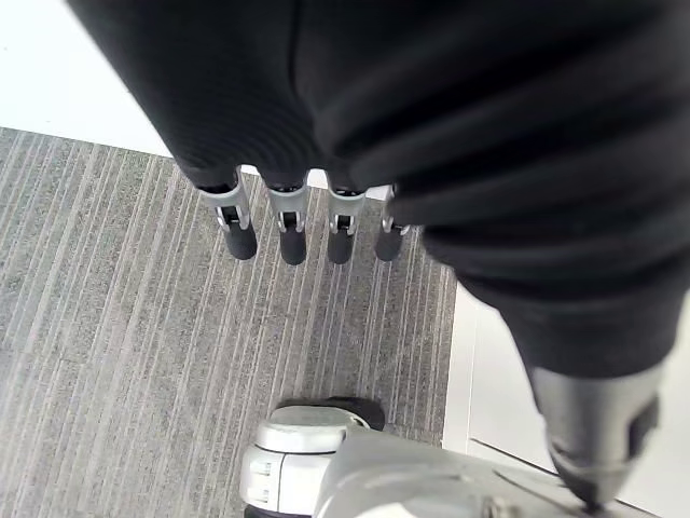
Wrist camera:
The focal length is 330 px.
Operator: What's the distance from my viewpoint to the spot at pixel (39, 226), in cm? Tell me briefly.
Robot: The depth is 57.0 centimeters.
Operator: Can you estimate how far the spot at pixel (248, 77) is from the spot at pixel (25, 461), in cm? Tell me briefly.
Robot: It's about 74.3 centimeters.
Operator: Camera distance of the spot at pixel (25, 461), in cm? Tell me briefly.
Robot: Maybe 49.9 centimeters.
Operator: Distance of the spot at pixel (268, 370) from the lens, in cm? Tell me briefly.
Robot: About 55.7 centimeters from the camera.
Operator: Pick the farther one: the spot at pixel (199, 183) or the spot at pixel (268, 232). Tell me briefly.
Robot: The more distant is the spot at pixel (268, 232).
Operator: i need the depth for the spot at pixel (416, 177)
(Unit: cm) Tell me briefly.
Robot: The camera is 6.7 centimeters from the spot at pixel (416, 177).
